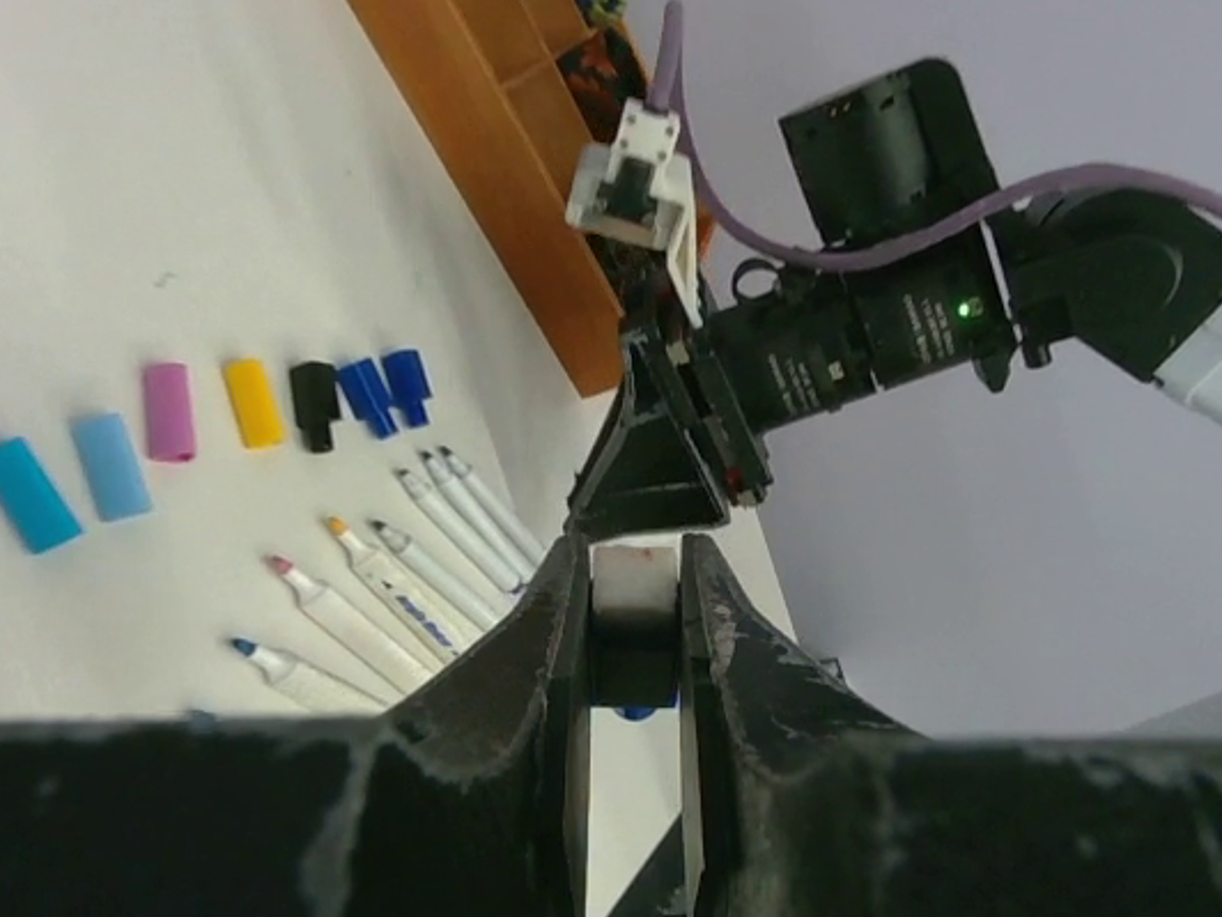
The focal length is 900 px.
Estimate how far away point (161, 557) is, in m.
0.268
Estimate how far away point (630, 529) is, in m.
0.411
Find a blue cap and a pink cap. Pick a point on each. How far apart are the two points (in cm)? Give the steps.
Blue cap: pixel (17, 476), depth ~ 23.1 cm
Pink cap: pixel (168, 396), depth ~ 27.8 cm
Offset across the image ~ 2.7 cm
Depth offset = 27.8 - 23.1 = 4.7 cm
Distance = sqrt(offset across the image**2 + depth offset**2) = sqrt(2.7**2 + 4.7**2) = 5.4 cm
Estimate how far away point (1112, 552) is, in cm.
72.8
